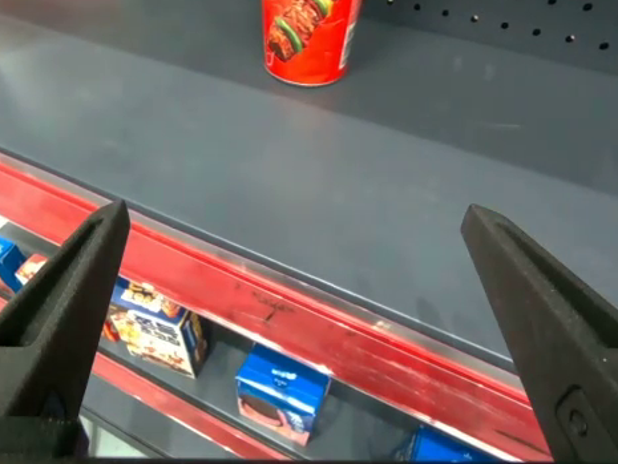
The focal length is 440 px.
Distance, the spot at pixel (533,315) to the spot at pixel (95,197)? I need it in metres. Roughly 0.235 metres.
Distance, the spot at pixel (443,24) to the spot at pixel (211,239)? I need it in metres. Roughly 0.288 metres.
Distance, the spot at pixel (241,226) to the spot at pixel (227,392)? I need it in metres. Roughly 0.385 metres.
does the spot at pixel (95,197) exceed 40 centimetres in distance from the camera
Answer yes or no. no
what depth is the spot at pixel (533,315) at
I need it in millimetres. Approximately 95 millimetres.
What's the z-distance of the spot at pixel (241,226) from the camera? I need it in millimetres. It's about 244 millimetres away.
